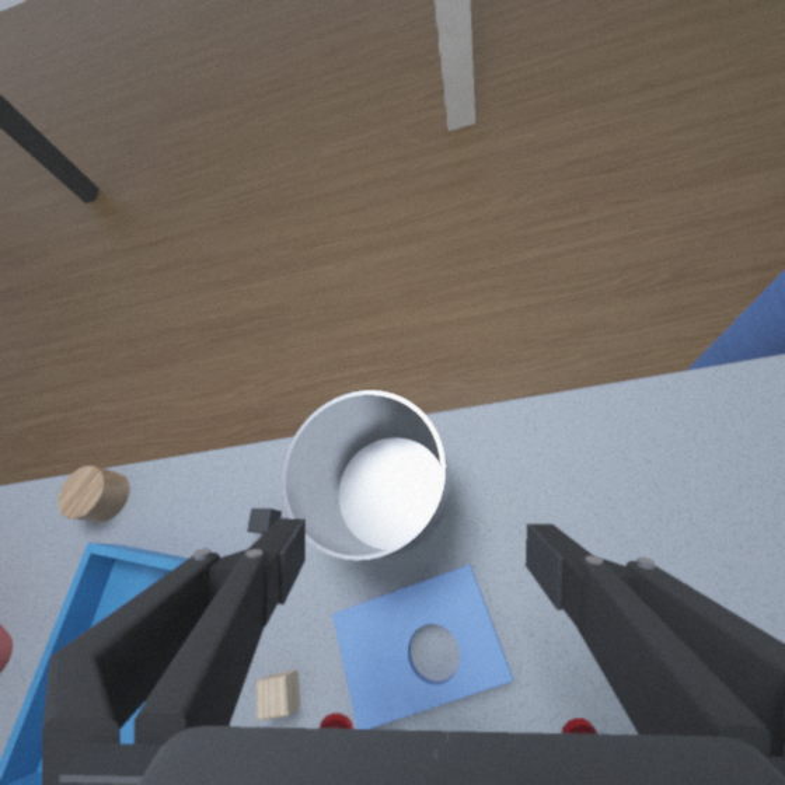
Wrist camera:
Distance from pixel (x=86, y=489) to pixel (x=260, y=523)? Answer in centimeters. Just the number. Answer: 16.9
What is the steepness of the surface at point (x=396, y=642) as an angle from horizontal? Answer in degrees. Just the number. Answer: 0
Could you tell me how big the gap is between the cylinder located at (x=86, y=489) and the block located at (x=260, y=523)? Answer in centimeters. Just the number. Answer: 14.0
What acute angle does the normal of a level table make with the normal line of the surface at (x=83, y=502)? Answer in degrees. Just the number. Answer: 1
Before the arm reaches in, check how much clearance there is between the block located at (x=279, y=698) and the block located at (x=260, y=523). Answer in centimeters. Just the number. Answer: 9.4
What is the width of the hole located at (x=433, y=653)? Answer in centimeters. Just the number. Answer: 3.4
